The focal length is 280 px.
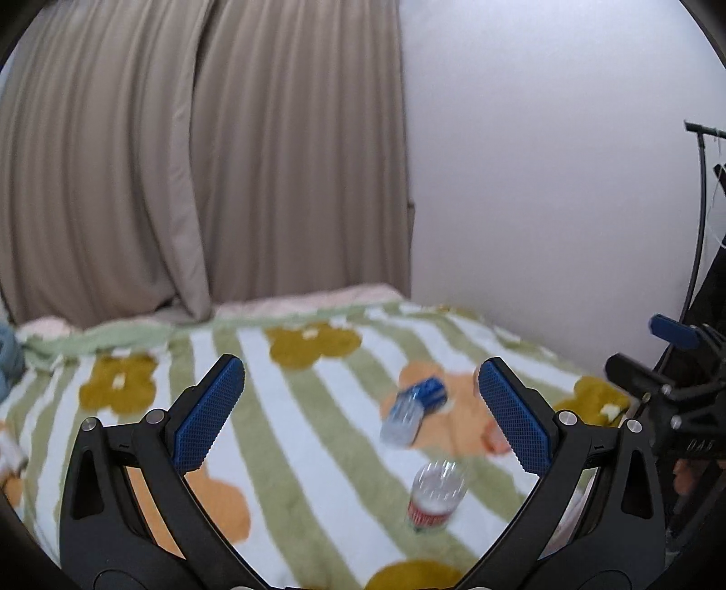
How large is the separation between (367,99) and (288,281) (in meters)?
0.905

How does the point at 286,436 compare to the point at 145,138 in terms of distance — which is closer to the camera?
the point at 286,436

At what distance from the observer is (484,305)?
3.219 ft

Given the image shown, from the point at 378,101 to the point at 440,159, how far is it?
431mm

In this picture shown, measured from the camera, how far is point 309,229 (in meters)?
1.145

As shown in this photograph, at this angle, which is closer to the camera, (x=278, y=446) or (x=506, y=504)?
(x=506, y=504)

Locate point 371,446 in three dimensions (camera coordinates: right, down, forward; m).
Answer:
(0.022, 0.280, 0.436)

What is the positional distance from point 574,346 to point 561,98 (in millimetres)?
754

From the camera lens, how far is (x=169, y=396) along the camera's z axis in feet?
1.690

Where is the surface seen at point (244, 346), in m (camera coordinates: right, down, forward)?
(-0.316, 0.159, 0.706)

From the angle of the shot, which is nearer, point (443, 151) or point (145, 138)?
point (145, 138)

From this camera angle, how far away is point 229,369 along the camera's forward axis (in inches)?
3.79

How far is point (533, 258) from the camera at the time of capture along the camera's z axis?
2.492 ft

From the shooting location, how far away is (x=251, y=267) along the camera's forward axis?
3.594ft

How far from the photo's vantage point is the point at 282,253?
1117 mm

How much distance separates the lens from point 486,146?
0.832m

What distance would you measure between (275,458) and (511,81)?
1.219m

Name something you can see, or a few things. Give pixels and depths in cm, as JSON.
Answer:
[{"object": "cup", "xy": [497, 443], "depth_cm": 40.1}]
